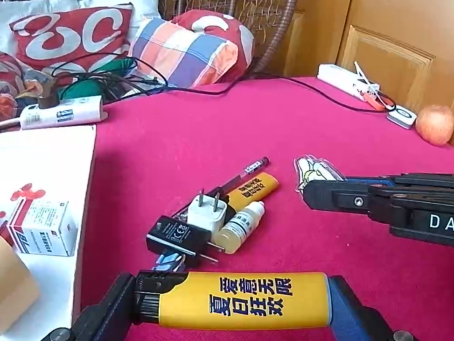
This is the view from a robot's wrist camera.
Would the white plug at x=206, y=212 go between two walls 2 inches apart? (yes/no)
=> Yes
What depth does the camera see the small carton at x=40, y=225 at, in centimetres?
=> About 17.8 centimetres
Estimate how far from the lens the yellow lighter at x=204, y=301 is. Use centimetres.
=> About 10.4 centimetres
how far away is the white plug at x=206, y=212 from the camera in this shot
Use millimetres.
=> About 223 millimetres
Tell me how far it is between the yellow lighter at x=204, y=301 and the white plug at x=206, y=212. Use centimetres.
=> About 12.3 centimetres
